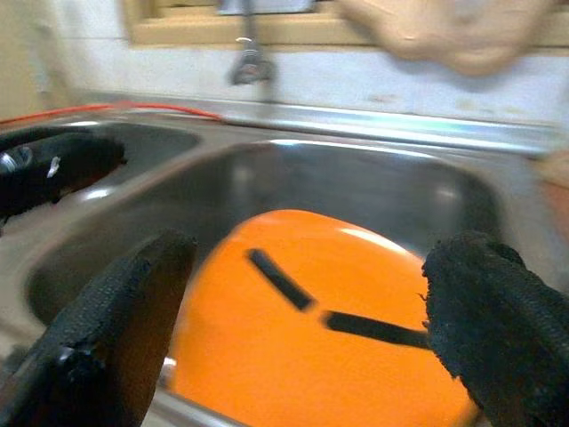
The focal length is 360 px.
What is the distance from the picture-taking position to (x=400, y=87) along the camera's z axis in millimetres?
491

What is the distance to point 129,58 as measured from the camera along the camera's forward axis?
684 mm

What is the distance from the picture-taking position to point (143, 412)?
72 millimetres

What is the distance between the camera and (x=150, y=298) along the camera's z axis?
2.91 inches

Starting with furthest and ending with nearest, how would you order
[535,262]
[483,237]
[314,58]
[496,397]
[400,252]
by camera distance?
[314,58] > [400,252] > [535,262] > [483,237] > [496,397]

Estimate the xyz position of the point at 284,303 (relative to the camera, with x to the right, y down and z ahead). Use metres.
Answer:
(0.001, 0.083, 0.312)

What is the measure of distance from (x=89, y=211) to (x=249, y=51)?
1.062 ft

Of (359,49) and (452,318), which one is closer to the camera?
(452,318)

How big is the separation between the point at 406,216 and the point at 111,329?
1.396 ft

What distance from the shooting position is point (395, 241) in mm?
461

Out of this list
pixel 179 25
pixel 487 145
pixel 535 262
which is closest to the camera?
pixel 535 262

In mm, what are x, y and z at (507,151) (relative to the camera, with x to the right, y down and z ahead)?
(262, -67, 417)

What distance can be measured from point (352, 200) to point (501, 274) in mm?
410

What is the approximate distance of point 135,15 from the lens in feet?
2.124

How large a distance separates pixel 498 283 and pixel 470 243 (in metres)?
0.017

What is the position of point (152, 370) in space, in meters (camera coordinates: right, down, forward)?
(-0.028, 0.034, 0.075)

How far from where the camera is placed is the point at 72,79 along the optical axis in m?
0.768

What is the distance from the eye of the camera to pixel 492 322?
71mm

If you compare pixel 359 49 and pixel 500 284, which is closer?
pixel 500 284

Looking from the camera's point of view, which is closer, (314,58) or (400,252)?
(400,252)

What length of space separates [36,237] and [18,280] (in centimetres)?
4.7

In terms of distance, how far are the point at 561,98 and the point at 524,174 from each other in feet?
0.457

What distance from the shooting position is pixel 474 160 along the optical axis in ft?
1.294
